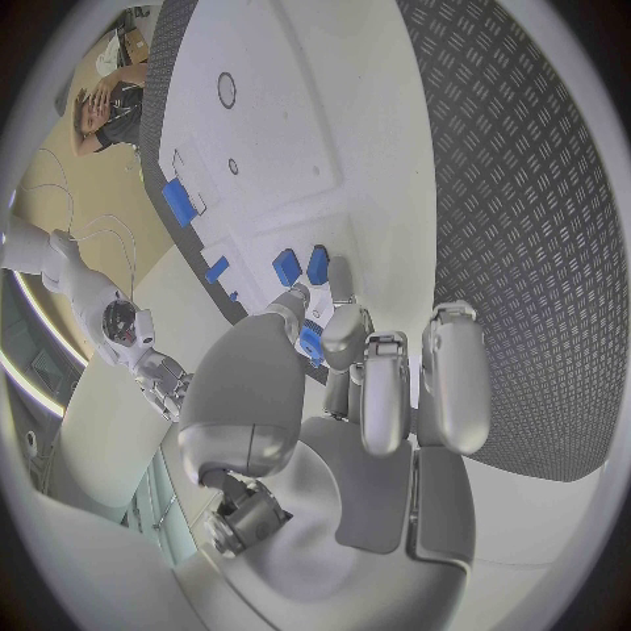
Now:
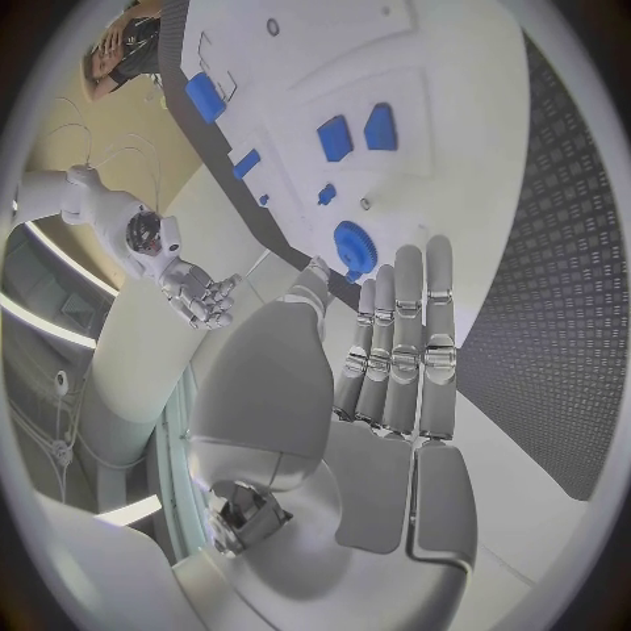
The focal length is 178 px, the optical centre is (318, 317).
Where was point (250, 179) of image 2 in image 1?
[222, 280]
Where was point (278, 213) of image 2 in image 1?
[247, 306]
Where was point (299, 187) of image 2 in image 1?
[263, 292]
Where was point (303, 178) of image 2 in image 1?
[265, 286]
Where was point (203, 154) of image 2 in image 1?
[177, 243]
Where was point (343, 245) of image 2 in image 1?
[304, 339]
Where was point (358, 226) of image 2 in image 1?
[315, 327]
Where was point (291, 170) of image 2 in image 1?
[255, 278]
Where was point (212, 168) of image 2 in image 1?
[185, 257]
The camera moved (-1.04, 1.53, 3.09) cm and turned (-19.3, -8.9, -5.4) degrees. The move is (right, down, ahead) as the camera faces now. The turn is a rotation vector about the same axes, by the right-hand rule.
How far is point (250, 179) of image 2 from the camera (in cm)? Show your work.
Same point in image 1: (222, 280)
Lens distortion: too large to triangulate
Estimated depth ≈ 26.9 cm
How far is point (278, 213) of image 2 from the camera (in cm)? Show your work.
Same point in image 1: (247, 306)
Lens distortion: too large to triangulate
Estimated depth ≈ 30.9 cm
